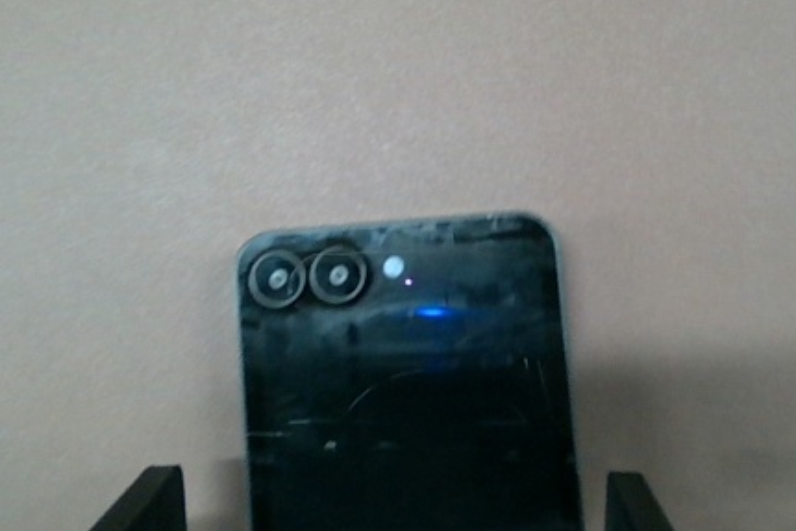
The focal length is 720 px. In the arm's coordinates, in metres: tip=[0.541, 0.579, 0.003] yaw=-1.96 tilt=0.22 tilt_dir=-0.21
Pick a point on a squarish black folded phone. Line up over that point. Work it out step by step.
Squarish black folded phone: at (410, 430)
Spot straight below the gripper: (401, 489)
Error right in the image ≈ 0.002 m
Error up in the image ≈ 0.014 m
Image right, in the arm's axes = (cos(yaw), sin(yaw)) = (cos(-1.96), sin(-1.96)) = (-0.379, -0.925)
Image up, in the arm's axes = (-sin(yaw), cos(yaw)) = (0.925, -0.379)
Move = error right × image right + error up × image up = 0.002 × (-0.379, -0.925) + 0.014 × (0.925, -0.379) = (0.012, -0.007) m
Goal = tip + move = (0.541, 0.579) + (0.012, -0.007) = (0.553, 0.572) m
Distance to move = √(0.012² + (-0.007)²) = 0.014 m
Lined up before moving (within 0.02 m)? 0.014 < 0.02, so yes
